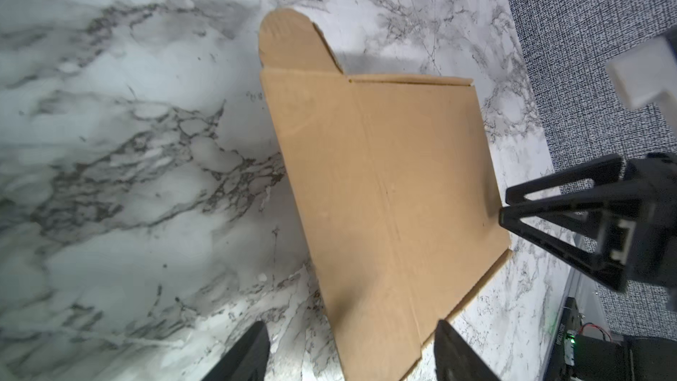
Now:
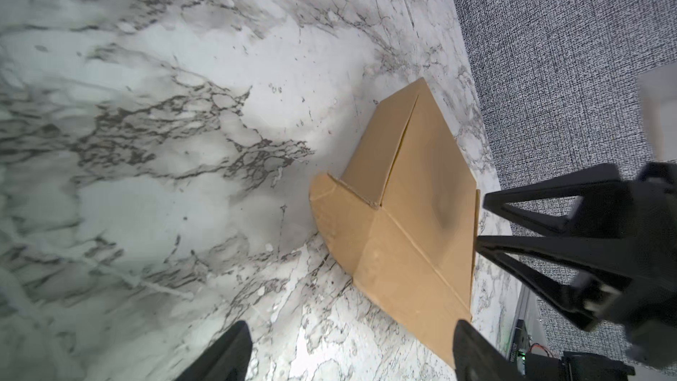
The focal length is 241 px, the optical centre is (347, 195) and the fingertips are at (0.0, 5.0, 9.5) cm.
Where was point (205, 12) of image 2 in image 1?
[159, 24]
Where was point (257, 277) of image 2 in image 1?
[252, 310]
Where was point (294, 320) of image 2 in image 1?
[297, 347]
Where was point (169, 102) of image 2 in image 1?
[131, 142]
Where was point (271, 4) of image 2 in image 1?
out of view
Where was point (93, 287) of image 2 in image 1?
[77, 354]
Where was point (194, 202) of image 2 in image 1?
[173, 247]
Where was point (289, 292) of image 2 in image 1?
[289, 319]
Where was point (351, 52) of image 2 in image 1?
[347, 26]
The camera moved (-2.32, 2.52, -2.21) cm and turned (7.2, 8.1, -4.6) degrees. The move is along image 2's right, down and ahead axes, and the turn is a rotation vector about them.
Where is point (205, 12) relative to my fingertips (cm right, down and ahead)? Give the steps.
Same point in image 1: (159, 24)
Lens distortion: small
Without the rotation = (159, 24) rotated by (-7.2, -8.1, 4.6) degrees = (132, 33)
Parallax in x = 132 - 205 = -73 px
Pixels from centre = 132 - 347 = -215 px
Depth = (focal length * move right - pixels from centre * move ahead) / parallax = (241 * (-2.32) - (-215) * (-2.21)) / (-73) = (-559.12 - 475.15) / (-73) = -1034.27 / (-73) = 14.2 cm
Right of the camera ≈ -8.5 cm
Down from the camera ≈ -10.1 cm
Offset = (right, down, depth) - fingertips = (-8.5, -10.1, 14.2) - (0.0, 5.0, 9.5) = (-8.5, -15.1, 4.7) cm
If I closed now, would that point be between the fingertips? no
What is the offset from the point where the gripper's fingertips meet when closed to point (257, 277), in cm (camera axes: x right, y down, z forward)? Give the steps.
Same point in image 1: (252, 310)
Lens distortion: small
Without the rotation = (252, 310) rotated by (-7.2, -8.1, 4.6) degrees = (189, 350)
Parallax in y = 350 - 277 = 73 px
Pixels from centre = 350 - 195 = 155 px
Depth = (focal length * move down - pixels from centre * move ahead) / parallax = (241 * 2.52 - 155 * (-2.21)) / 73 = (607.32 - (-342.55)) / 73 = 949.87 / 73 = 13.0 cm
Right of the camera ≈ -4.8 cm
Down from the camera ≈ 4.2 cm
Offset = (right, down, depth) - fingertips = (-4.8, 4.2, 13.0) - (0.0, 5.0, 9.5) = (-4.8, -0.8, 3.5) cm
If I closed now, would that point be between the fingertips? no
